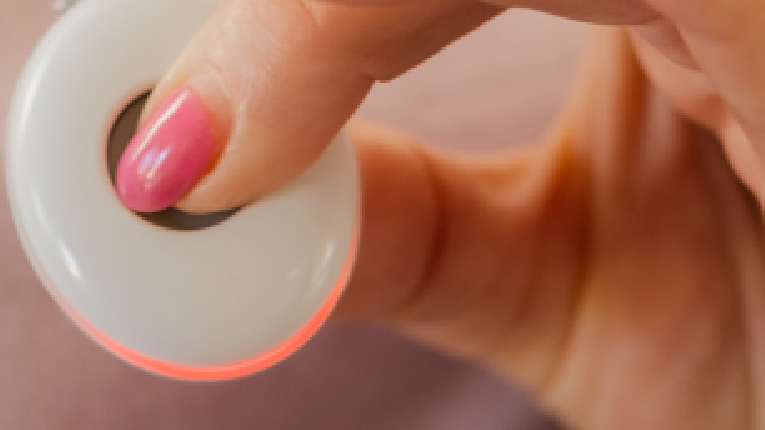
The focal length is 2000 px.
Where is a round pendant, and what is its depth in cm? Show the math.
Pixel: (163, 256)
Endpoints: (48, 31), (278, 361)
Size in pixels = √((278 - 48)² + (361 - 31)²) = 402 px
Actual size ≈ 3.5 cm
Distance from the camera = focal length × actual size / size in pixels = 2000 × 3.5 / 402 = 17.4 cm
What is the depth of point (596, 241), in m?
0.222
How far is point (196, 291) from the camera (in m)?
0.172
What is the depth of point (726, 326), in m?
0.225
